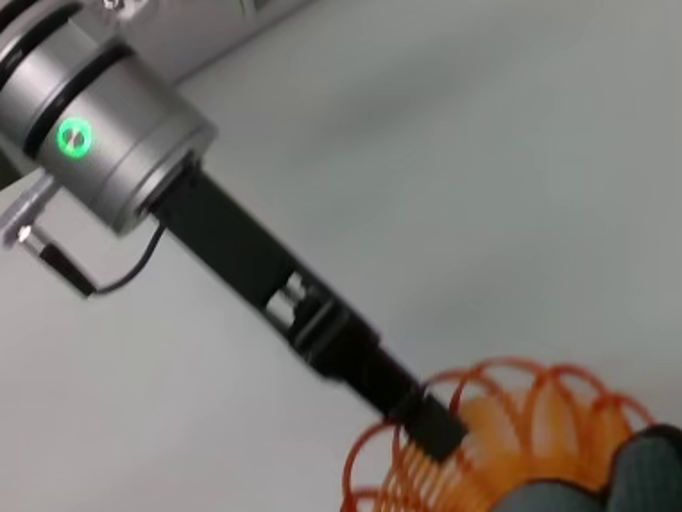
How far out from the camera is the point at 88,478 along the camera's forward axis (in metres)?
0.545

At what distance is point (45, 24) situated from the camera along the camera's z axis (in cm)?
30.7

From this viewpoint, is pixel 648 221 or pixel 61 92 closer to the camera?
pixel 61 92

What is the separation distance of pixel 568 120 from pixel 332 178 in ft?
0.427

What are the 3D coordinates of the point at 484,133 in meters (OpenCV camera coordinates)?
(0.077, -0.066, 0.597)

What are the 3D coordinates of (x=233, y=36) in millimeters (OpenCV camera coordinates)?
(-71, -146, 731)

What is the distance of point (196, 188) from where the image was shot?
0.312m

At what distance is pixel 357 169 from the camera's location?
611 millimetres

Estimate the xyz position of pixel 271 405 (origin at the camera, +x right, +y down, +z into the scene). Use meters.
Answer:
(-0.033, 0.071, 0.534)

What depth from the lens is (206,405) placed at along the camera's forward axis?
1.787 ft

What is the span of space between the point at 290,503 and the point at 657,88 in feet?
0.919

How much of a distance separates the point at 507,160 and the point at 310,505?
0.206m

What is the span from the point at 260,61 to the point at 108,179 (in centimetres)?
38.2

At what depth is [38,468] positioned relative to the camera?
556 mm

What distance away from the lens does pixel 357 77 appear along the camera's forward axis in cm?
64.6

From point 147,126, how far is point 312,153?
0.321m

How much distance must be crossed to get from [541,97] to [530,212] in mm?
73

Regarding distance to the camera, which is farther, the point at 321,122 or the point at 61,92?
the point at 321,122

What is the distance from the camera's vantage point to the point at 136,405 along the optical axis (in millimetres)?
556

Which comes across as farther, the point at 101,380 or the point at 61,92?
the point at 101,380

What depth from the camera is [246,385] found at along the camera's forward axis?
543 mm
